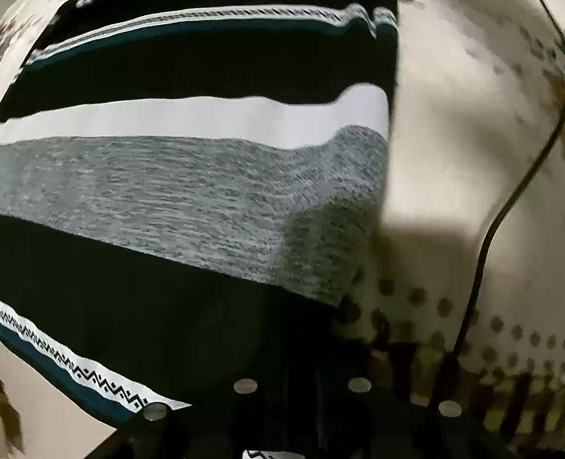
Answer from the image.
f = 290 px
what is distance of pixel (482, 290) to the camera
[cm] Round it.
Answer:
approximately 13cm
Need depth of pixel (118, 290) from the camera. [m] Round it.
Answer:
approximately 0.14m
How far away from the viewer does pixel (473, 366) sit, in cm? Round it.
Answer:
approximately 12cm
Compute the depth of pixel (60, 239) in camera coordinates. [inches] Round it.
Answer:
approximately 6in
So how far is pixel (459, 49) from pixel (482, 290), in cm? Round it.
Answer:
approximately 19cm
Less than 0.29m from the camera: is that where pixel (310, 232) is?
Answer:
yes
